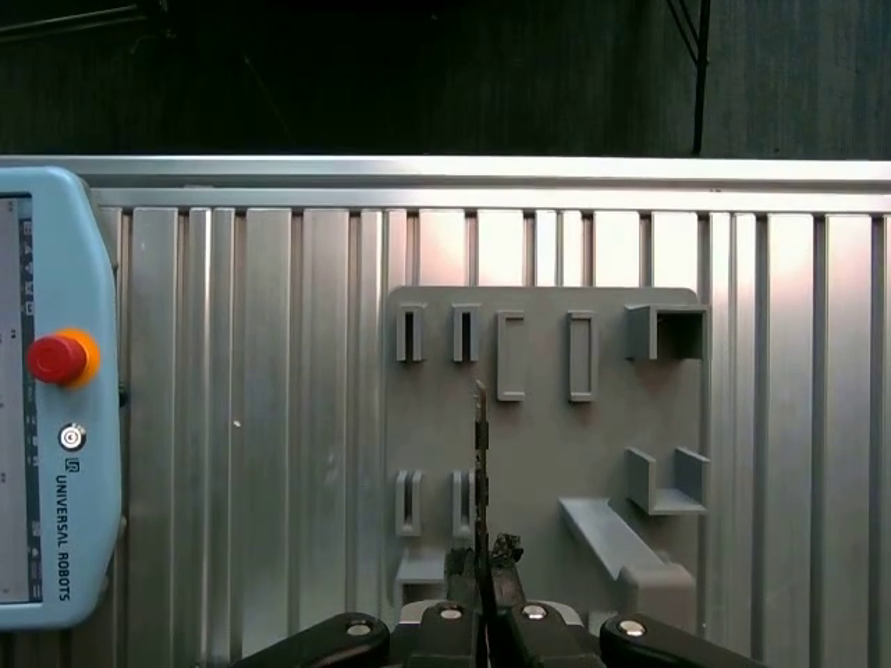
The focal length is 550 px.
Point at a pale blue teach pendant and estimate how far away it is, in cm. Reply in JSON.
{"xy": [41, 458], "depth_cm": 34.2}
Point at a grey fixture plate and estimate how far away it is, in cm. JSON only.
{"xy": [557, 458], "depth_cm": 36.6}
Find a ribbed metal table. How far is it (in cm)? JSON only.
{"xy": [279, 418], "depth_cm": 37.4}
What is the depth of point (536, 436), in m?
0.366
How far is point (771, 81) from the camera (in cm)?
121.3
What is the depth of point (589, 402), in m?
0.365
